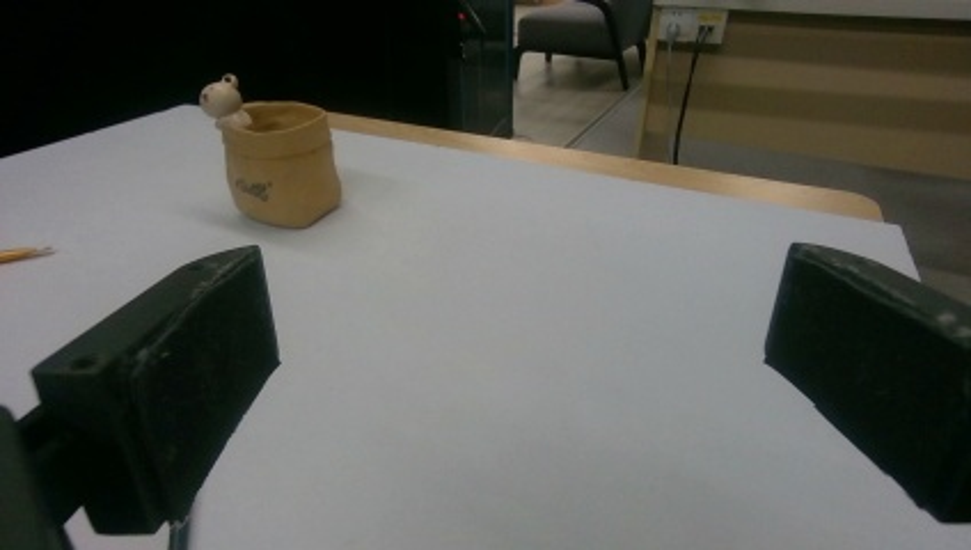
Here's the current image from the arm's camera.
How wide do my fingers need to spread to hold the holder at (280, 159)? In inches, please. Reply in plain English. In reality, the holder at (280, 159) is 3.1 in wide.
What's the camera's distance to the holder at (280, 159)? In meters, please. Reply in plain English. The holder at (280, 159) has a depth from the camera of 0.350 m.
